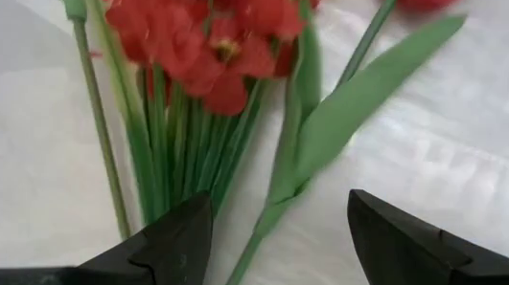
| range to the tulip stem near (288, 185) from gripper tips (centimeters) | 2 |
